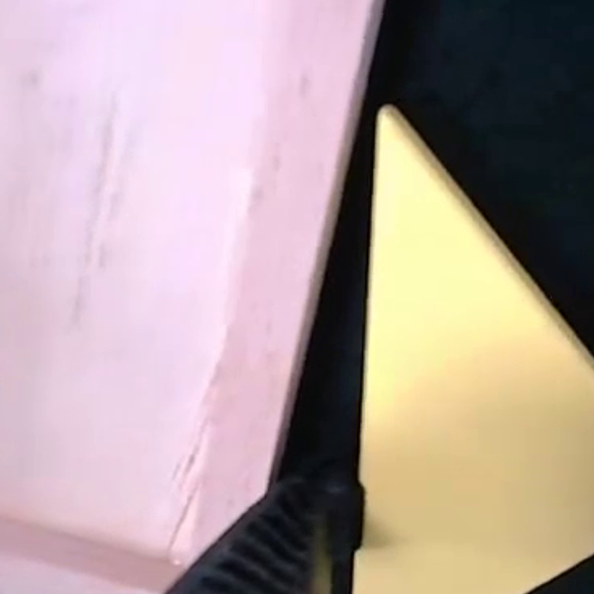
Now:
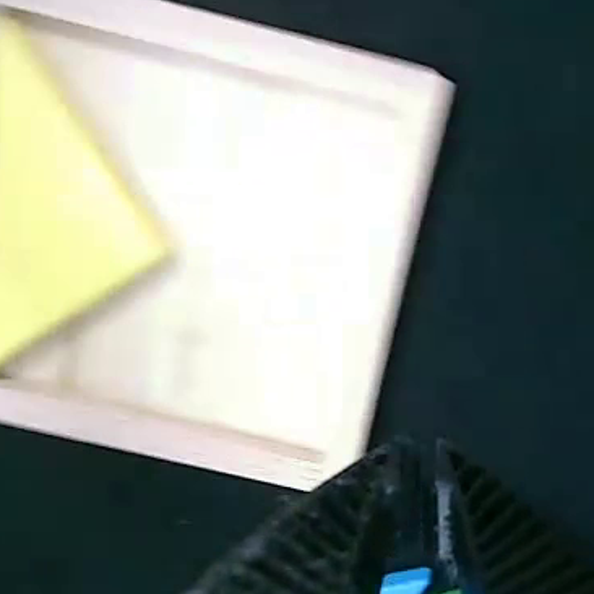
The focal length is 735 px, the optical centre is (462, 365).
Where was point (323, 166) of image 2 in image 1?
out of view
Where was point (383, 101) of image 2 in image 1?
out of view
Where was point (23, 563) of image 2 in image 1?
out of view
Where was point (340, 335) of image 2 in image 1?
[140, 312]
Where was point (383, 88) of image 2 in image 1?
out of view
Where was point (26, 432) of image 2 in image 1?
out of view
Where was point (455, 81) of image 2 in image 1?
out of view
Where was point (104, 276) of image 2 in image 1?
out of view
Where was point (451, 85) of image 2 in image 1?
out of view
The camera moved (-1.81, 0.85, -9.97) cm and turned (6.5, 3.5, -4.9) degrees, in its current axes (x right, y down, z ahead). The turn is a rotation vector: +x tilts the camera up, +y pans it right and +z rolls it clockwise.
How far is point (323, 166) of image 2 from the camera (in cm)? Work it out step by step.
In image 1: out of view, so can't triangulate
Depth ~ 18.9 cm
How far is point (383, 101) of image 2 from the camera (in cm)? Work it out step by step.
In image 1: out of view, so can't triangulate
Depth ~ 18.4 cm
